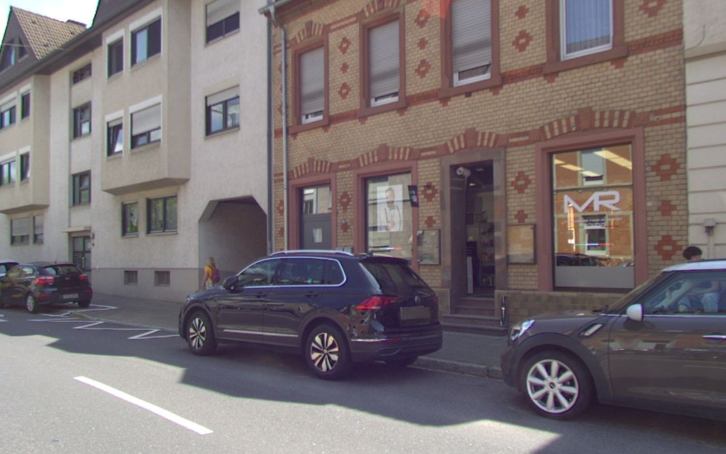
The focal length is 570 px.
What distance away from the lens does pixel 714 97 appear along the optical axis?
8.85 meters

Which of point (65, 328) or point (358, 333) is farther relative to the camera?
point (65, 328)

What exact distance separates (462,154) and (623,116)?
2.93 meters

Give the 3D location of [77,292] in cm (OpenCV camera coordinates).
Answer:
(-850, 189, 1646)

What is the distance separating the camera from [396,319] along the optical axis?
23.4 ft

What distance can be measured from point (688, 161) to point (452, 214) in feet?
13.5

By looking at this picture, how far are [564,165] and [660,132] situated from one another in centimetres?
168

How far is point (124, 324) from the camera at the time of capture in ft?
51.3

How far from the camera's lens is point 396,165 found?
12464 millimetres

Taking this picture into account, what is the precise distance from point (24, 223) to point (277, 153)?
18254 mm

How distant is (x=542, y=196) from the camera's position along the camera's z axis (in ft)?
34.2

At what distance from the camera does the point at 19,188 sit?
83.8 ft

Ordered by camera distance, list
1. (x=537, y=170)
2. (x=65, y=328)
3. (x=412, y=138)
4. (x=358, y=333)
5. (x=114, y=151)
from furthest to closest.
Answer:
1. (x=114, y=151)
2. (x=65, y=328)
3. (x=412, y=138)
4. (x=537, y=170)
5. (x=358, y=333)

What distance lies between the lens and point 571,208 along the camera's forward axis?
1028 cm

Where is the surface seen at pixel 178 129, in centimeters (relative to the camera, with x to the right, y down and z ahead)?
(-577, -294, 1759)

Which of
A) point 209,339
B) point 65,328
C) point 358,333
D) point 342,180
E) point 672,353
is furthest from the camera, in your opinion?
point 65,328

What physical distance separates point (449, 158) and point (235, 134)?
9.18m

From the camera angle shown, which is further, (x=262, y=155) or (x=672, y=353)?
(x=262, y=155)

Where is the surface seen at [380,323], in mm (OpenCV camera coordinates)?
(209, 1150, 7032)

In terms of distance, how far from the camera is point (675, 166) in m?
9.13

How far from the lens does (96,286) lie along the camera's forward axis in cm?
2151

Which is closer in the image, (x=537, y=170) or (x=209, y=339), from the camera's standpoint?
(x=209, y=339)

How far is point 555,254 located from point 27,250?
81.3 feet
